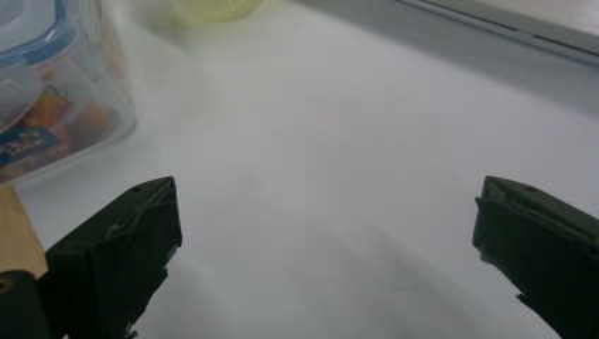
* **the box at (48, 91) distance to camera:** 0.141m.
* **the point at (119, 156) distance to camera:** 0.183m.
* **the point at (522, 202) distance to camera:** 0.075m.
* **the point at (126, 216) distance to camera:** 0.068m.
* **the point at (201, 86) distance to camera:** 0.206m.
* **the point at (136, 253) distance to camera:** 0.069m.
